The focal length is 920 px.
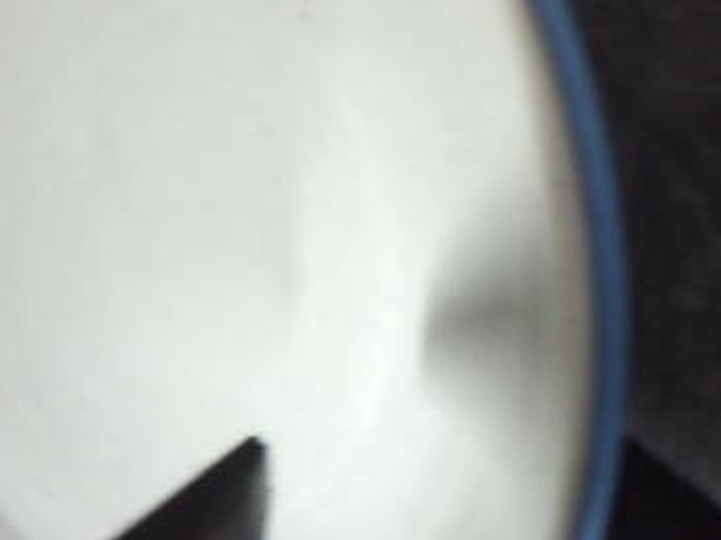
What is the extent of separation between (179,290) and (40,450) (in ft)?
0.19

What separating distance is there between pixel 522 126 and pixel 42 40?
10.0 centimetres

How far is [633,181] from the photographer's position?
0.413 ft

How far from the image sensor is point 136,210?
174 millimetres

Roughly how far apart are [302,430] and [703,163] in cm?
8.2

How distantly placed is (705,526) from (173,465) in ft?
0.37

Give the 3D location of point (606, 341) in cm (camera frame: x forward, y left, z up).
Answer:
(12.9, -3.5, -1.0)

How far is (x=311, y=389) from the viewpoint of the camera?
16.0 cm

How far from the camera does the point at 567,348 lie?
130mm

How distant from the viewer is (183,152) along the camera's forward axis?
0.538ft

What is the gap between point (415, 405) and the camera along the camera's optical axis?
0.15 metres

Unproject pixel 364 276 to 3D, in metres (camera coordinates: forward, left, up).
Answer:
(0.149, -0.001, -0.001)

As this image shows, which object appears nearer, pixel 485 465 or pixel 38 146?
pixel 485 465

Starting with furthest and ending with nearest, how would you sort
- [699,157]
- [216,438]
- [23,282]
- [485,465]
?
1. [23,282]
2. [216,438]
3. [485,465]
4. [699,157]

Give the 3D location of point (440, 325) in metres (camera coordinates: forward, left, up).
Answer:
(0.143, -0.012, -0.009)

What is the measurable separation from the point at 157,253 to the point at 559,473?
84mm

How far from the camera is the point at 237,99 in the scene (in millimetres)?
155

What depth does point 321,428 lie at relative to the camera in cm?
16.0

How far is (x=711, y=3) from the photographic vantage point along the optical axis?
11.5 centimetres

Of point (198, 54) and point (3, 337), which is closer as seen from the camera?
point (198, 54)

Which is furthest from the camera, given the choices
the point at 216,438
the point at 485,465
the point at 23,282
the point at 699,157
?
the point at 23,282

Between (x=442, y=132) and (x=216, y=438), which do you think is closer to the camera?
(x=442, y=132)

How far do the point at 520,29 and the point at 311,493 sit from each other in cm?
8.8
